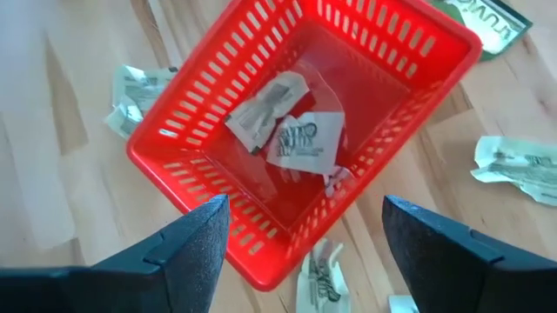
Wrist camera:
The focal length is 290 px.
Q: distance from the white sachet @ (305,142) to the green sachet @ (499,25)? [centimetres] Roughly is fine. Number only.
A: 13
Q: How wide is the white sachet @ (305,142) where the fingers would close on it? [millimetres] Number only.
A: 43
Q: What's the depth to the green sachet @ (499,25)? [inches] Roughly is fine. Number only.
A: 7
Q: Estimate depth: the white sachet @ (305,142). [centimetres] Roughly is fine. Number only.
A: 18
